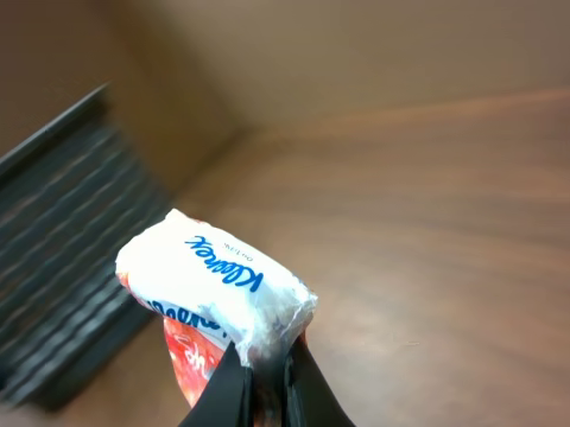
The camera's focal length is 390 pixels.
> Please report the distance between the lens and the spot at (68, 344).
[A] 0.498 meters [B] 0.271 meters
[A] 0.498 meters
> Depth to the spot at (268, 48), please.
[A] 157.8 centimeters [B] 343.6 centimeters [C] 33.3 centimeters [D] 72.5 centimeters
[D] 72.5 centimeters
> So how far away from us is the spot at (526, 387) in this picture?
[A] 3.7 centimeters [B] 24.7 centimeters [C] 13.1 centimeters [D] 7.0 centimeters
[B] 24.7 centimeters
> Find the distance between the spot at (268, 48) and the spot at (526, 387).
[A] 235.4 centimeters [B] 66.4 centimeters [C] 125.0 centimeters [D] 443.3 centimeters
[B] 66.4 centimeters
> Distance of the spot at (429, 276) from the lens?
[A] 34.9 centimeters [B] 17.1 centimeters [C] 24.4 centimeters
[A] 34.9 centimeters
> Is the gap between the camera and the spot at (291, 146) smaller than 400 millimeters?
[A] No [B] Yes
[A] No
